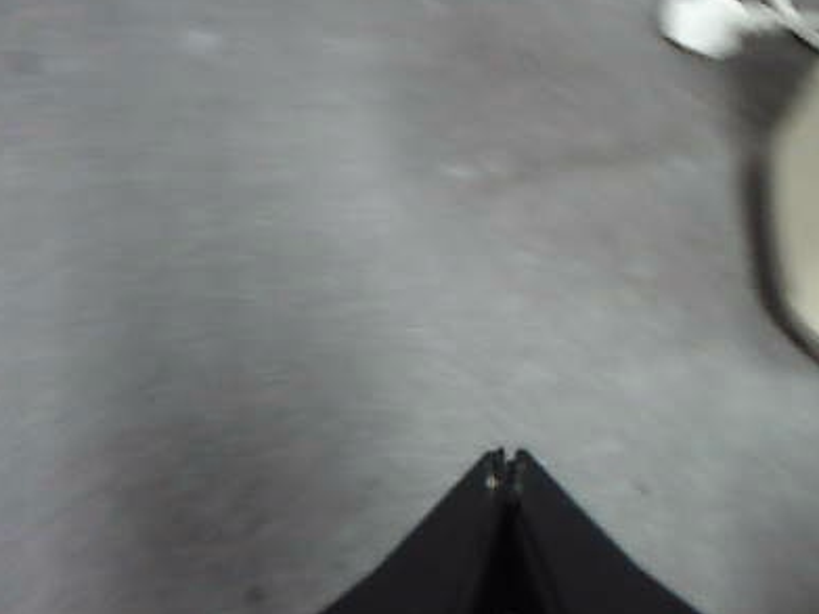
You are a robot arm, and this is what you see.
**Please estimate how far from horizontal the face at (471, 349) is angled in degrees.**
about 0 degrees

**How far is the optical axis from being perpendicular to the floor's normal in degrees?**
about 57 degrees

